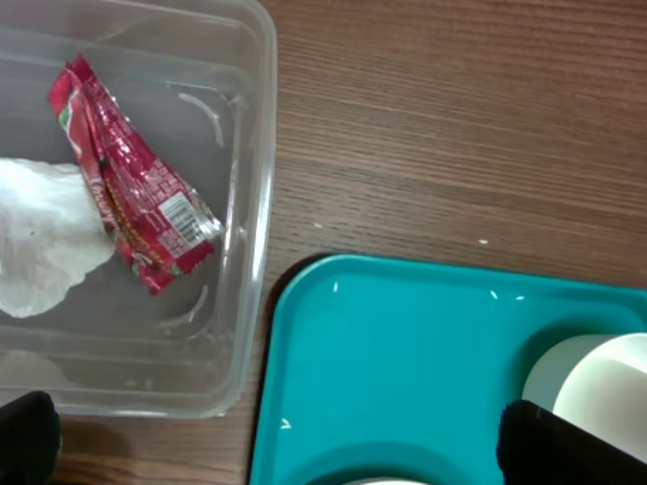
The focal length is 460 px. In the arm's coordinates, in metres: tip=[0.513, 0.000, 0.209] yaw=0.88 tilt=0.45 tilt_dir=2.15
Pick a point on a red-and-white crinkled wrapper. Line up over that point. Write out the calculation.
Red-and-white crinkled wrapper: at (162, 226)
Where the gripper would land: (241, 324)
Error right in the image: about -0.043 m
Error up in the image: about 0.045 m
Image right, in the arm's axes = (cos(yaw), sin(yaw)) = (cos(0.88), sin(0.88)) = (0.637, 0.771)
Image up, in the arm's axes = (-sin(yaw), cos(yaw)) = (-0.771, 0.637)
Move = error right * image right + error up * image up = -0.043 * (0.637, 0.771) + 0.045 * (-0.771, 0.637) = (-0.062, -0.004) m
New position = tip + move = (0.513, 0.000) + (-0.062, -0.004) = (0.451, -0.004) m
Distance to move = sqrt((-0.062)^2 + (-0.004)^2) = 0.062 m
Lined up before moving (within 0.02 m)? 0.062 >= 0.02, so no
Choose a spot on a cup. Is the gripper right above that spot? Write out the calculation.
Cup: at (622, 383)
Where the gripper would land: (241, 324)
Error right in the image: about 0.238 m
Error up in the image: about -0.047 m
Image right, in the arm's axes = (cos(yaw), sin(yaw)) = (cos(0.88), sin(0.88)) = (0.637, 0.771)
Image up, in the arm's axes = (-sin(yaw), cos(yaw)) = (-0.771, 0.637)
Move = error right * image right + error up * image up = 0.238 * (0.637, 0.771) + (-0.047) * (-0.771, 0.637) = (0.188, 0.154) m
New position = tip + move = (0.513, 0.000) + (0.188, 0.154) = (0.701, 0.154) m
Distance to move = sqrt(0.188^2 + 0.154^2) = 0.243 m
Lined up (within 0.02 m)? 0.243 >= 0.02, so no
